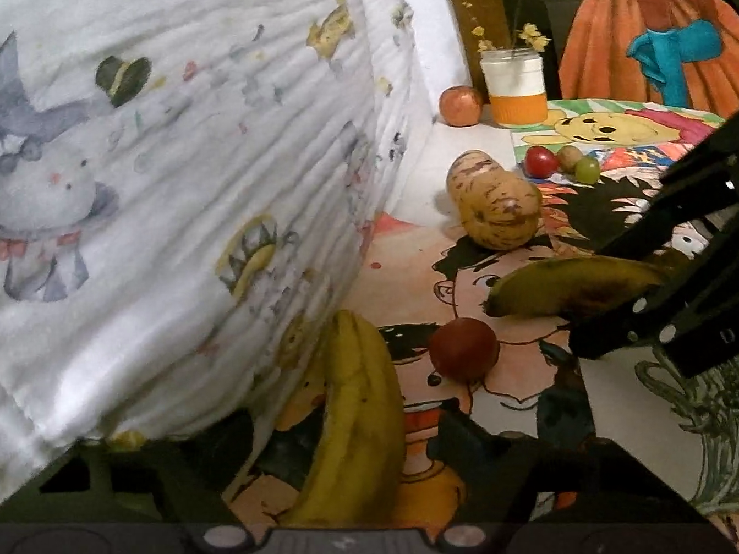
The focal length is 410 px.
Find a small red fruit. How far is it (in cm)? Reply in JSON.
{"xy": [465, 349], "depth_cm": 17.5}
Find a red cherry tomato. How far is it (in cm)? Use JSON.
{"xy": [541, 162], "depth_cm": 32.4}
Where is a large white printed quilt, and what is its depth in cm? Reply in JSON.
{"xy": [153, 144], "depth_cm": 9.3}
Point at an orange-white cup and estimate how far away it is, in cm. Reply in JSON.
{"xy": [513, 75], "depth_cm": 42.2}
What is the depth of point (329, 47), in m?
0.181
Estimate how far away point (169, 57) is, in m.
0.093
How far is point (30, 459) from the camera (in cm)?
6.5
